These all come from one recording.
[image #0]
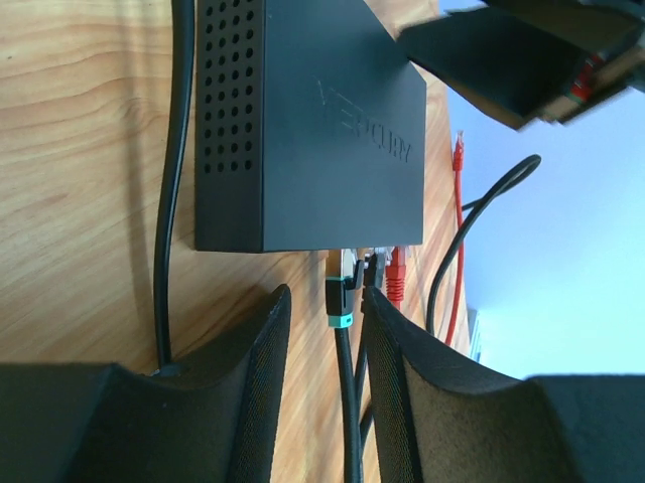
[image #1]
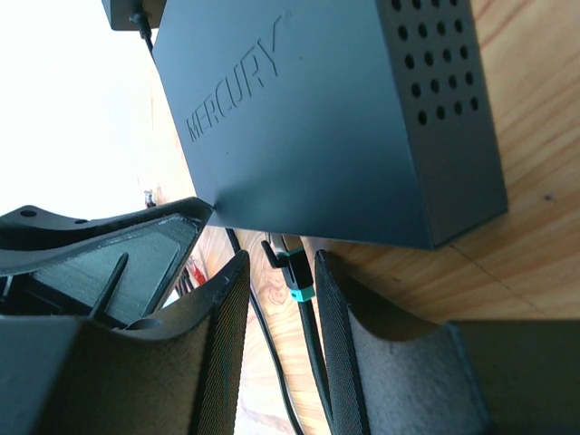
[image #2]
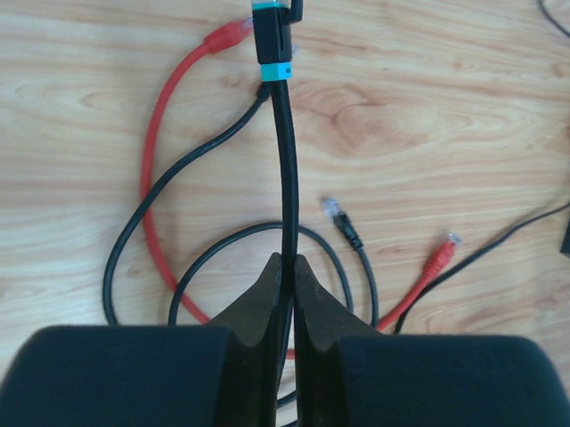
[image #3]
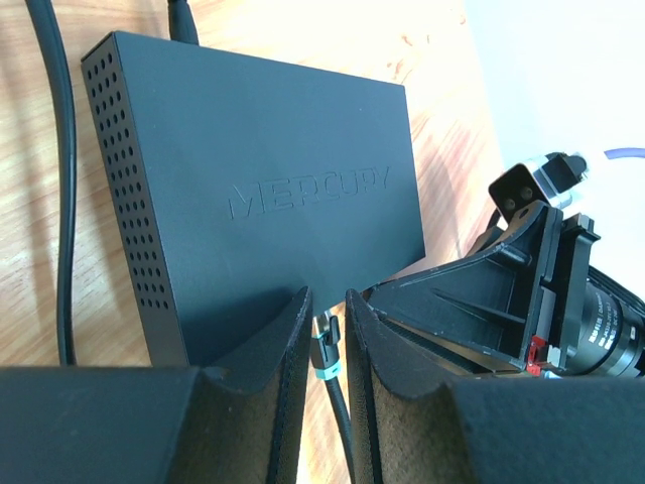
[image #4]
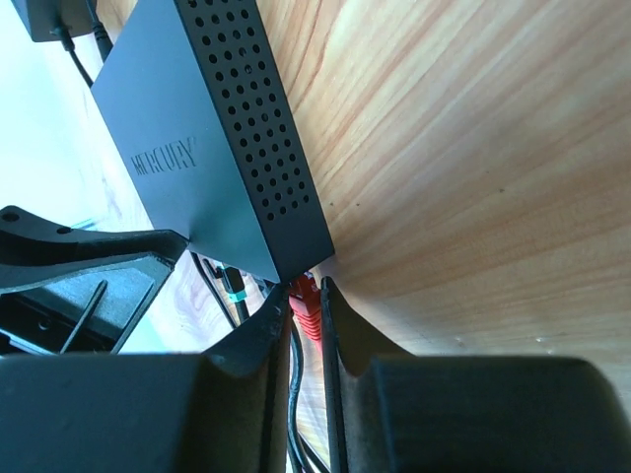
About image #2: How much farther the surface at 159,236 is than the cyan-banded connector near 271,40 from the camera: 12.3 cm.
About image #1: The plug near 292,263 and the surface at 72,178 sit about 60.7 cm from each other.
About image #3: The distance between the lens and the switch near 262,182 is 13.7 cm.
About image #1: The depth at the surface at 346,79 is 6.8 cm.
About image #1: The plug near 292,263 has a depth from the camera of 14.1 cm.
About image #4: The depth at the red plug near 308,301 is 14.4 cm.
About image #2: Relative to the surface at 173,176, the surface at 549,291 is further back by 16.0 cm.
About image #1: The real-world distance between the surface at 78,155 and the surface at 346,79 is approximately 61.0 cm.
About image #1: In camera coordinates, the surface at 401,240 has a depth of 6.9 cm.
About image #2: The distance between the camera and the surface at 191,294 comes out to 23.0 cm.
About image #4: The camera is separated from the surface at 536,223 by 7.8 cm.
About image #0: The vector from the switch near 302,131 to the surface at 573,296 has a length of 56.7 cm.
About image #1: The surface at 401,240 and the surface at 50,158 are 62.1 cm apart.
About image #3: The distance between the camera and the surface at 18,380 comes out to 3.3 cm.
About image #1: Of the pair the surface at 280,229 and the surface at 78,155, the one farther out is the surface at 78,155.
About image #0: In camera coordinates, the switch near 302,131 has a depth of 12.0 cm.
